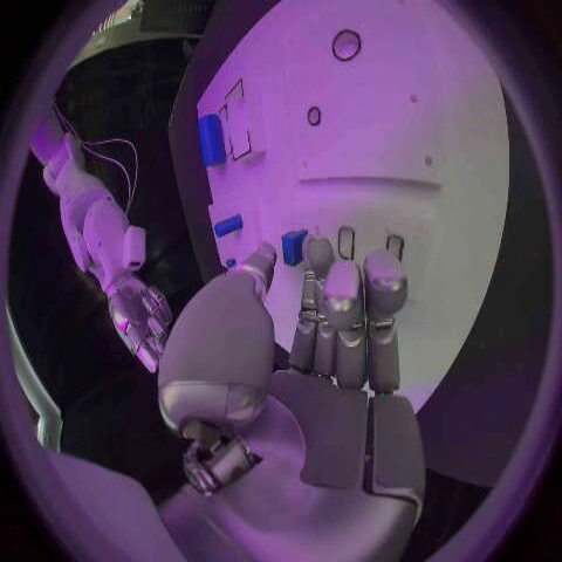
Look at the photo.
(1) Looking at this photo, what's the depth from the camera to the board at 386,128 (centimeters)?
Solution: about 7.0 centimeters
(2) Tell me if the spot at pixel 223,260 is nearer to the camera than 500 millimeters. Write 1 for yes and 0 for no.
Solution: 1
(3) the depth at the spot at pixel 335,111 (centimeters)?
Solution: about 8.6 centimeters
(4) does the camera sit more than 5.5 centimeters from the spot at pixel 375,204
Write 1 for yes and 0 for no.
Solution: 1
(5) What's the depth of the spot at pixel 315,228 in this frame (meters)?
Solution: about 0.137 meters
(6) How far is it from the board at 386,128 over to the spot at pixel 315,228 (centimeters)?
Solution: about 8.7 centimeters
